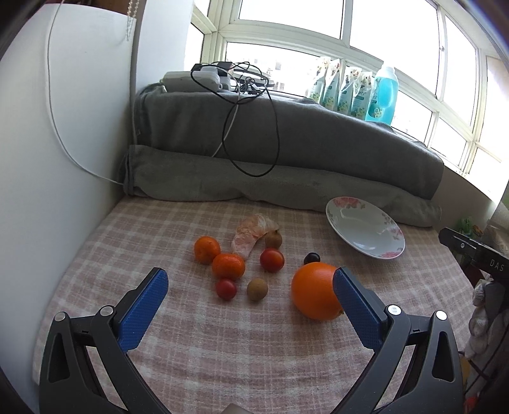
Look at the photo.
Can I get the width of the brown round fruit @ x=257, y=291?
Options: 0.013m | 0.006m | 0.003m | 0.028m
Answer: 0.028m
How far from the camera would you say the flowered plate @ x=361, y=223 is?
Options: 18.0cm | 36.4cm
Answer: 36.4cm
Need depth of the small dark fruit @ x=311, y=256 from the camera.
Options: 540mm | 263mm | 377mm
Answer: 263mm
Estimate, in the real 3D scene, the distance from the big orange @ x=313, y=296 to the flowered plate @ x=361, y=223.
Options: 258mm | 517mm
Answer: 258mm
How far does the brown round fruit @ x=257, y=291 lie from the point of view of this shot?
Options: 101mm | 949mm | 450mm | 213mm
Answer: 213mm
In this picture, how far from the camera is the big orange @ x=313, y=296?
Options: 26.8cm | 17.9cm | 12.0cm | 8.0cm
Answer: 17.9cm
